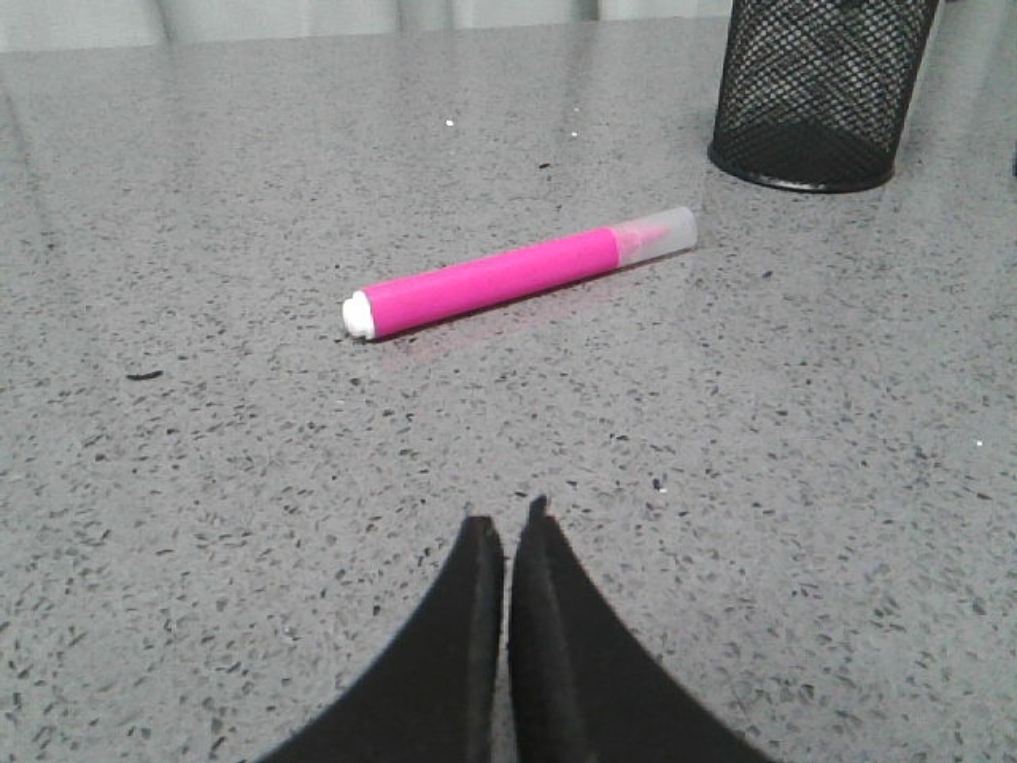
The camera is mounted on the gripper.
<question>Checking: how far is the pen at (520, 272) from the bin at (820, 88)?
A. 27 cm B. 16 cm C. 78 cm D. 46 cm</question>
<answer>B. 16 cm</answer>
